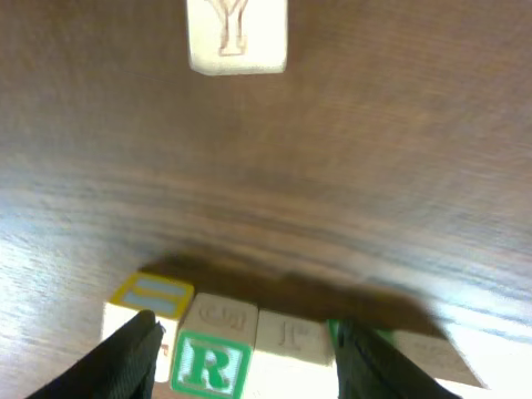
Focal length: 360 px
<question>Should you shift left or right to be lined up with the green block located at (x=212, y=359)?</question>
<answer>Confirmed: left.</answer>
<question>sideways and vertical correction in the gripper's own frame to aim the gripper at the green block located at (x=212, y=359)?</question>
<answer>Move 1.3 cm left and 4.5 cm down.</answer>
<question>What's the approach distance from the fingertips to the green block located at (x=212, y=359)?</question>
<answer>The green block located at (x=212, y=359): 3.0 cm.</answer>
